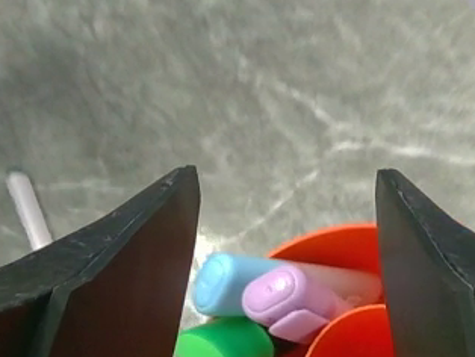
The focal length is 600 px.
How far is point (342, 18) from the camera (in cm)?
46.4
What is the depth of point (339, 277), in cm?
23.0
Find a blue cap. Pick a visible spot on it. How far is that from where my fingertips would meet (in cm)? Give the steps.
Where the fingertips would meet: pixel (283, 182), depth ≈ 14.9 cm
Blue cap: pixel (224, 274), depth ≈ 21.3 cm
Forward = object depth - fingertip depth = 21.3 - 14.9 = 6.4 cm
Right of the fingertips ≈ -2.3 cm
Down from the fingertips ≈ 4.1 cm
Straight-line distance = √(forward² + right² + down²) = √(6.4² + (-2.3)² + 4.1²) = 7.9 cm
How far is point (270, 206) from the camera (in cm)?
36.9
